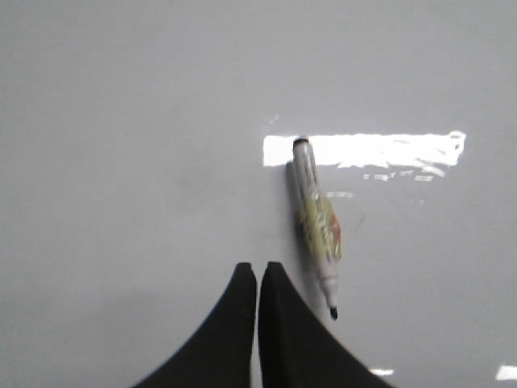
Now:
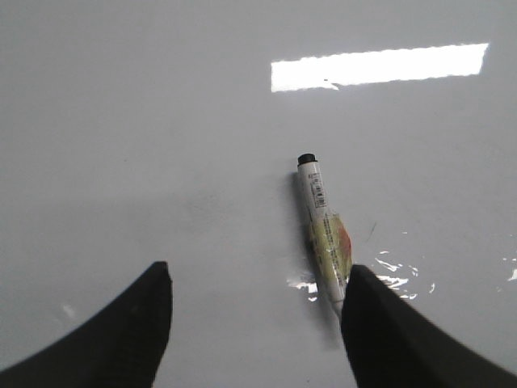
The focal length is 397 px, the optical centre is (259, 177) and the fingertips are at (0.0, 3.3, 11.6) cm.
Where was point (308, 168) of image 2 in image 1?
[302, 149]
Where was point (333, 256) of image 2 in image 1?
[323, 233]
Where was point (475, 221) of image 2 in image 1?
[459, 220]
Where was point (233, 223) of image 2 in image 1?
[225, 202]
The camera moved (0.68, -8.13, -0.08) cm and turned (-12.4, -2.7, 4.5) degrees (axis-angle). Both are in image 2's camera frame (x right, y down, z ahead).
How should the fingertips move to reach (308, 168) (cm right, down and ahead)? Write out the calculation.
Match in image 1: (302, 149)
Lens distortion: small
Corrected for the turn = (302, 149) rotated by (12.4, 2.7, -4.5) degrees = (317, 55)
Shift in y = 55 - 168 = -113 px
Pixels from centre = 55 - 177 = -122 px
Depth = (focal length * move down - pixels from centre * move ahead) / shift = (397 * (-8.13) - (-122) * (-0.08)) / (-113) = (-3227.61 - 9.76) / (-113) = -3237.37 / (-113) = 28.6 cm
Right of the camera = (x - centre x) * depth / focal length = (308 - 259) * 28.6 / 397 = 3.5 cm
Down from the camera = (y - centre y) * depth / focal length = (168 - 177) * 28.6 / 397 = -0.6 cm
From the fingertips = (right, down, depth) - fingertips = (3.5, -0.6, 28.6) - (0.0, 3.3, 11.6) = (3.5, -3.9, 17.0) cm
Is that point where the fingertips would close? no
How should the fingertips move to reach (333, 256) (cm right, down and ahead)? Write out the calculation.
Match in image 1: (323, 233)
Lens distortion: small
Corrected for the turn = (323, 233) rotated by (12.4, 2.7, -4.5) degrees = (343, 141)
Shift in y = 141 - 256 = -115 px
Pixels from centre = 141 - 177 = -36 px
Depth = (focal length * move down - pixels from centre * move ahead) / shift = (397 * (-8.13) - (-36) * (-0.08)) / (-115) = (-3227.61 - 2.88) / (-115) = -3230.49 / (-115) = 28.1 cm
Right of the camera = (x - centre x) * depth / focal length = (333 - 259) * 28.1 / 397 = 5.2 cm
Down from the camera = (y - centre y) * depth / focal length = (256 - 177) * 28.1 / 397 = 5.6 cm
From the fingertips = (right, down, depth) - fingertips = (5.2, 5.6, 28.1) - (0.0, 3.3, 11.6) = (5.2, 2.3, 16.5) cm
Is that point where the fingertips would close? no
